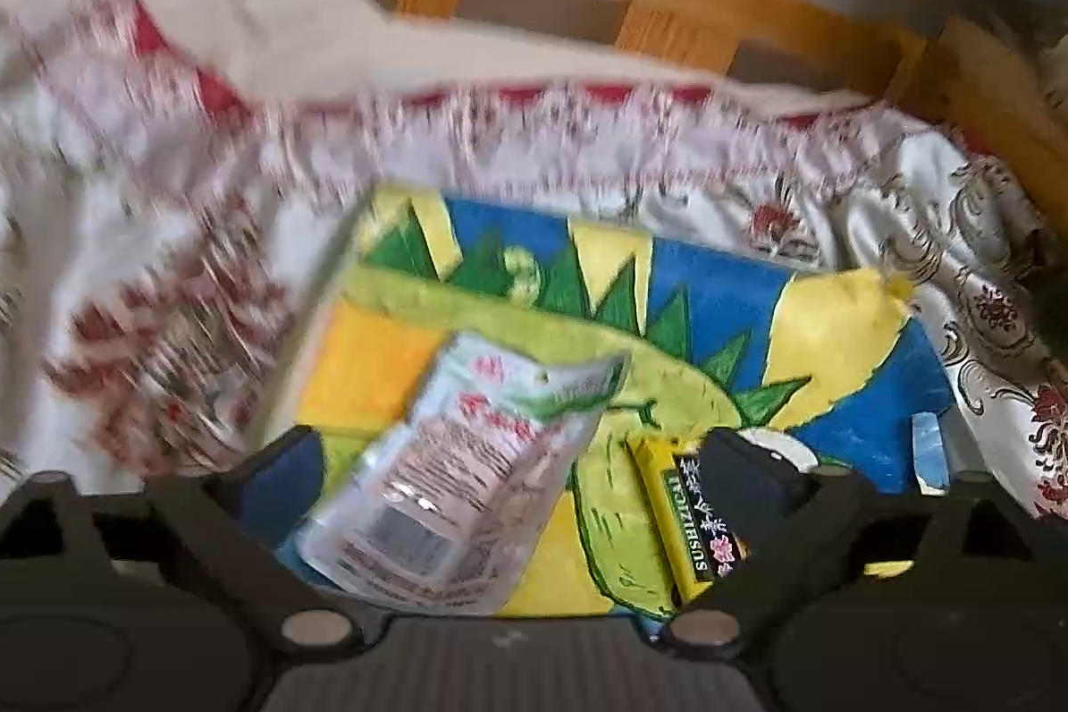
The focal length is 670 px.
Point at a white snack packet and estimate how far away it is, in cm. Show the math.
Position in the image: (472, 478)
Opposite edges: (392, 428), (552, 510)
Span in the image = sqrt((552 - 392)^2 + (510 - 428)^2) = 180 px
True span: about 7.6 cm
Depth = focal length * true span / span in the image = 670 * 7.6 / 180 = 28.3 cm
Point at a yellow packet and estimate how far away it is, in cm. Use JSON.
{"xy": [686, 513], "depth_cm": 26.5}
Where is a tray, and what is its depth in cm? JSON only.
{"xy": [820, 334], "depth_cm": 39.6}
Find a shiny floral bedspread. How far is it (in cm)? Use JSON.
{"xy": [16, 236], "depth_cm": 25.4}
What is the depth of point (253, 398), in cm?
27.8
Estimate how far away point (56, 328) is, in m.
0.27
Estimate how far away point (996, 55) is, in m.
0.54
